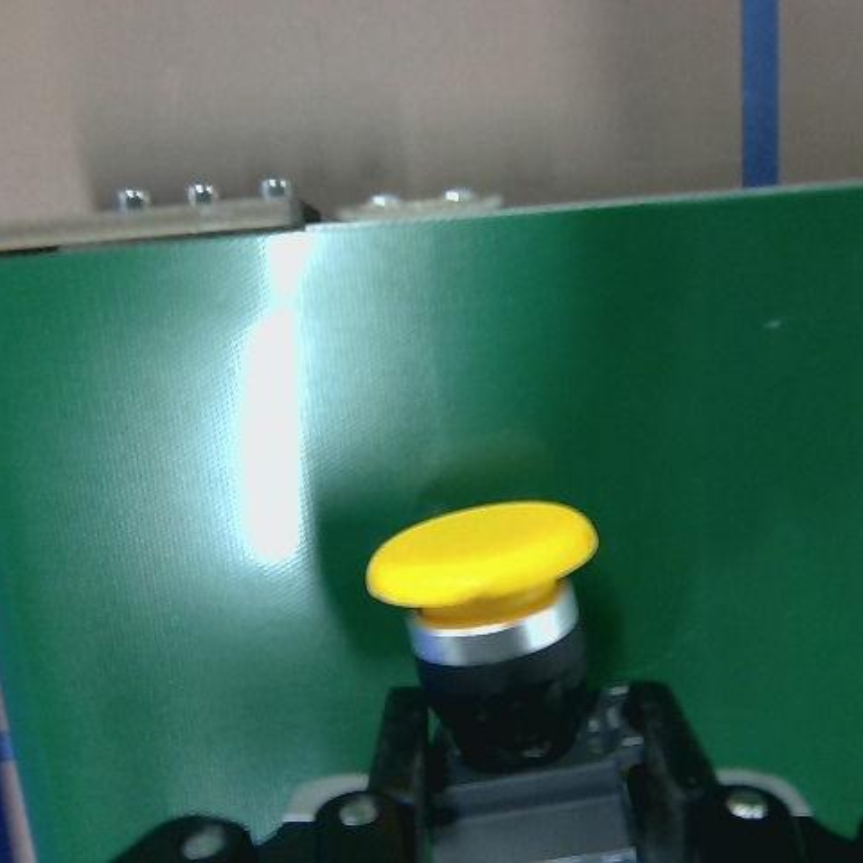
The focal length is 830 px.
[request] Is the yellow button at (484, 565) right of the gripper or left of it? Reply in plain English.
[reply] For alignment with the yellow button at (484, 565), the direction of travel is left.
